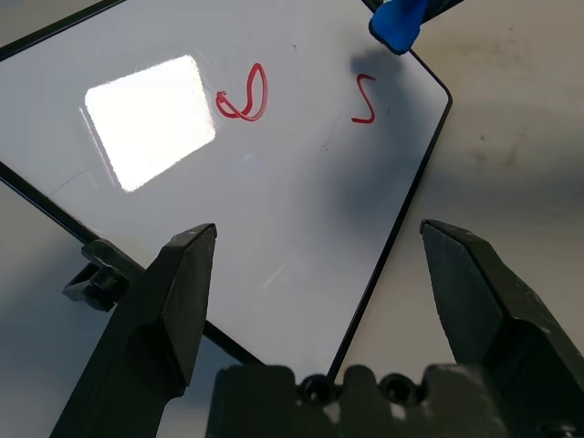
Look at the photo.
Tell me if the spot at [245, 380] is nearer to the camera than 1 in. no
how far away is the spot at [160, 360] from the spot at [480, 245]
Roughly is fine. around 3 in
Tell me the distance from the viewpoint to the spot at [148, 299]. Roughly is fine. around 3 in
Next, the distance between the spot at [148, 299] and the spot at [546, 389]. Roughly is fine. around 3 in
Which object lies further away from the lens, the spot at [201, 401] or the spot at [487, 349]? the spot at [201, 401]
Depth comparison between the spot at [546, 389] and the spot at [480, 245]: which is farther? the spot at [480, 245]
